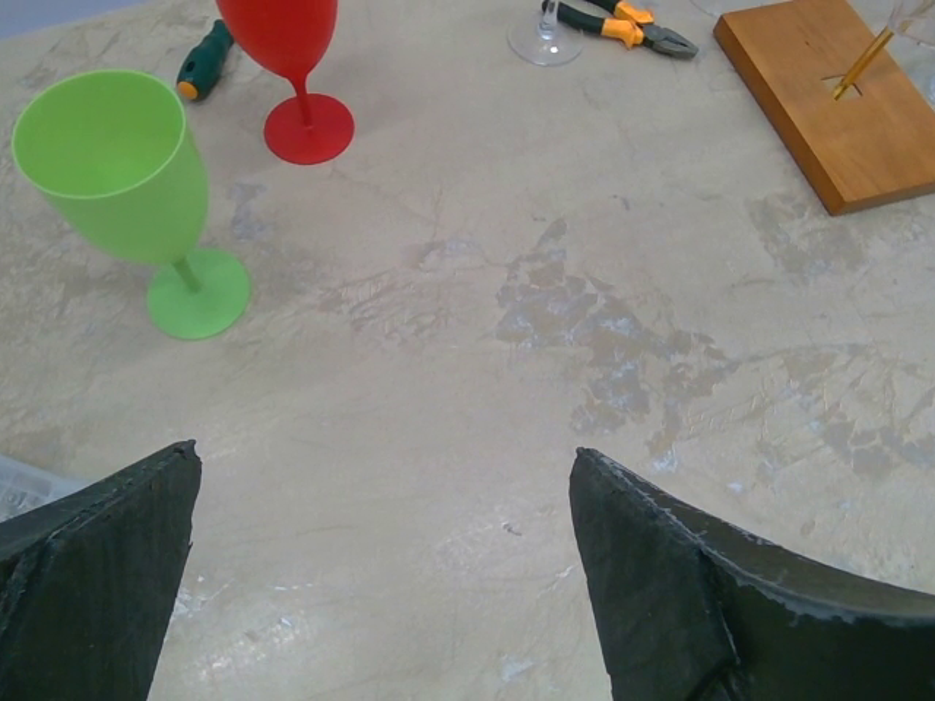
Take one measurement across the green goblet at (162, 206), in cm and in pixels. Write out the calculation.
Actual size ≈ 18.0 cm
Endpoints: (55, 84), (247, 303)
Apparent size = √((247 − 55)² + (303 − 84)²) = 291 px
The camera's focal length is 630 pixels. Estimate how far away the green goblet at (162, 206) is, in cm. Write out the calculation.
Depth = focal length × actual size / apparent size = 630 × 18.0 / 291 = 39.0 cm
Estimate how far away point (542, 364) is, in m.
0.439
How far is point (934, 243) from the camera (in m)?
0.484
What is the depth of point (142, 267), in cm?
46.5
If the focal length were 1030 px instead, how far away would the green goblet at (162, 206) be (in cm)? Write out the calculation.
Depth = focal length × actual size / apparent size = 1030 × 18.0 / 291 = 63.7 cm
